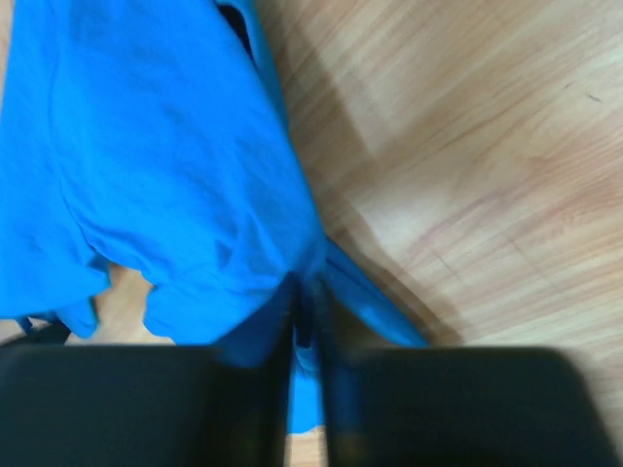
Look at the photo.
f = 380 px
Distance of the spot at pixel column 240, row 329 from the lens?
Approx. 9.0 cm.
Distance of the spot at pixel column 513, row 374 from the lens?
Approx. 3.2 cm.
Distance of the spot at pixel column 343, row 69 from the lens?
Approx. 13.6 cm.
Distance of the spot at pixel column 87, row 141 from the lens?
Approx. 19.0 cm.
